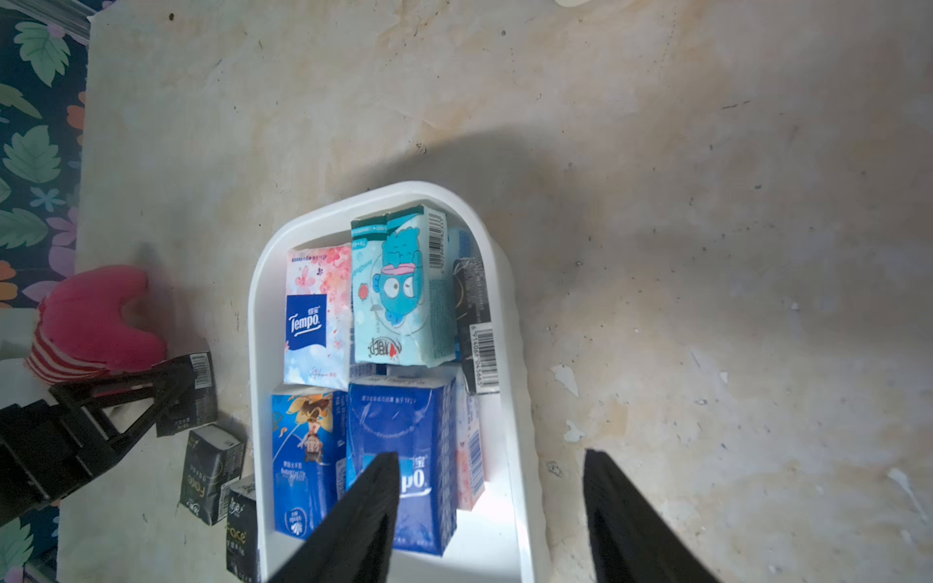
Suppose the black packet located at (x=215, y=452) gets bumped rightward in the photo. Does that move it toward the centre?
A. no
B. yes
B
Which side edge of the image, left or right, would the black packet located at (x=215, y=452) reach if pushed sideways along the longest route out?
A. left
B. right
B
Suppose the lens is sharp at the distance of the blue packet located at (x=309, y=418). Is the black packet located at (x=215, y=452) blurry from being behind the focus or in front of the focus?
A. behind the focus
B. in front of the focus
A
